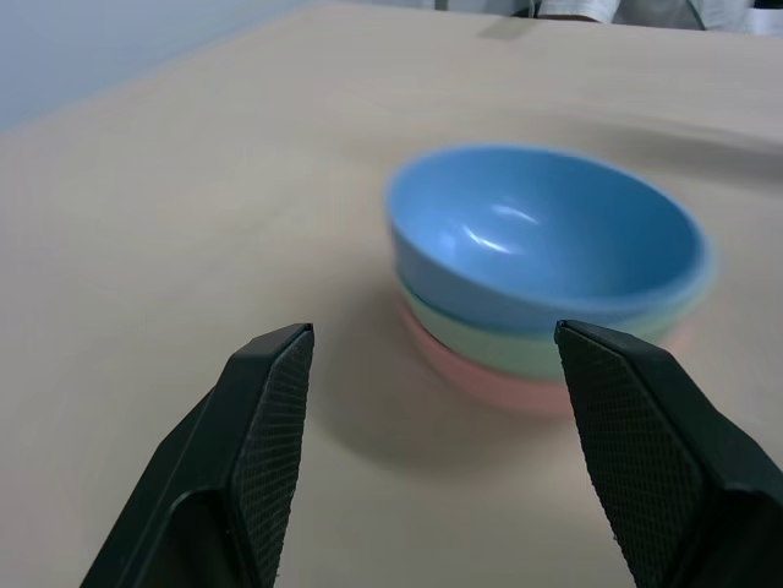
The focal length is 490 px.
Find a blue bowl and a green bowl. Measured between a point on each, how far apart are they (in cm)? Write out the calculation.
Blue bowl: pixel (518, 238), depth ≈ 26.9 cm
Green bowl: pixel (466, 342), depth ≈ 19.6 cm
Gap across the image ≈ 6.5 cm
Depth gap = 26.9 - 19.6 = 7.3 cm
Total distance = sqrt(gap across the image^2 + depth gap^2) = sqrt(6.5^2 + 7.3^2) = 9.8 cm
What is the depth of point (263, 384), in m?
0.07
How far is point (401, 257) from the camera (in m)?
0.21
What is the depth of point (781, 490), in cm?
5.6
